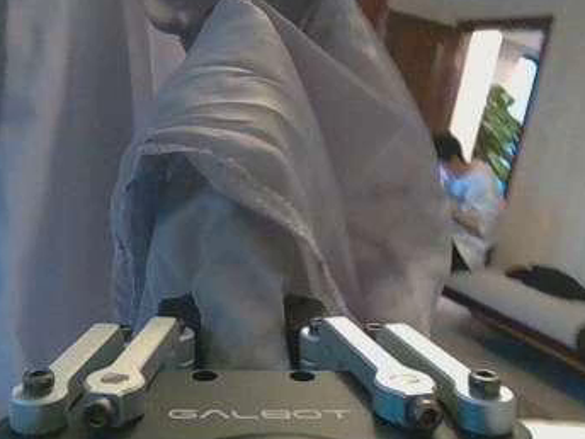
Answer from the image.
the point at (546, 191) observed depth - 4.49 m
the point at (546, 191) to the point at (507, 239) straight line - 0.42 m
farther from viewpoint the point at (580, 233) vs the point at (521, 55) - the point at (521, 55)
